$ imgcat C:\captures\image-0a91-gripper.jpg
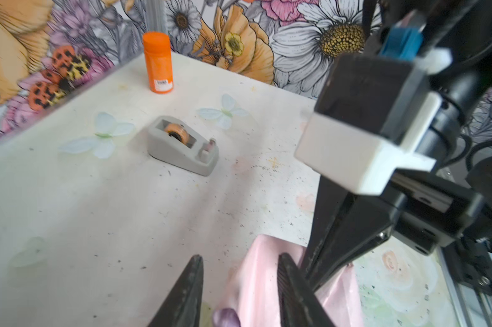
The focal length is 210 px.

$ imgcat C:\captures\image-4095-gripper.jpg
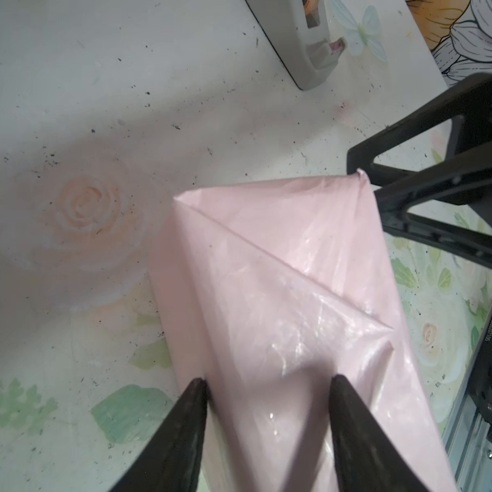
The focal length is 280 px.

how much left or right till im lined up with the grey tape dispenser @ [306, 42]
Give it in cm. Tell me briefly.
I'd say 4.2 cm right.
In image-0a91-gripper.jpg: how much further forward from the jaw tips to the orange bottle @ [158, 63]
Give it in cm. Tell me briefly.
40.0 cm.
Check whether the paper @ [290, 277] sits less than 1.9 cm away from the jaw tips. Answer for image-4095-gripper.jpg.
No.
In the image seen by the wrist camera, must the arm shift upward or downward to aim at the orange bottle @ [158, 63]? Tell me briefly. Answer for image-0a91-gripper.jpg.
Shift up.
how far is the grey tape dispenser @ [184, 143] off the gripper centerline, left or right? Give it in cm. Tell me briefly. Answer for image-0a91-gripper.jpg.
Probably 9.0 cm left.
